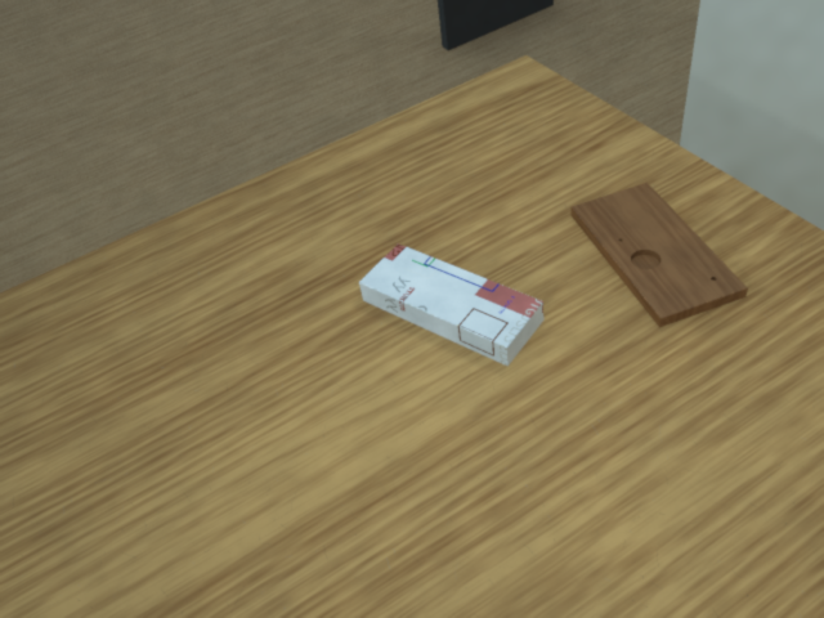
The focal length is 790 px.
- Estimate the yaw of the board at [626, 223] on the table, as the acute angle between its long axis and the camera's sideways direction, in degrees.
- 71 deg
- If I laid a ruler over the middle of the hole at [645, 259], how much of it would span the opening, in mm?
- 29 millimeters
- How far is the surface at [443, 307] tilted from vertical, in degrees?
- 90 deg
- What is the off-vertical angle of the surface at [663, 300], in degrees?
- 90 deg
